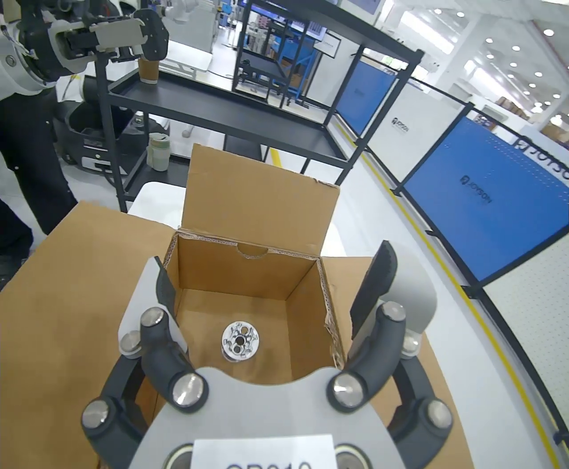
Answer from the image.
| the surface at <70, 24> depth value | 206 mm |
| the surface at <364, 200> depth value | 2209 mm |
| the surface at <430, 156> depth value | 2434 mm |
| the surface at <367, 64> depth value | 3015 mm |
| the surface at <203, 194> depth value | 295 mm |
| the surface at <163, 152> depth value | 858 mm |
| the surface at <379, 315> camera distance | 78 mm |
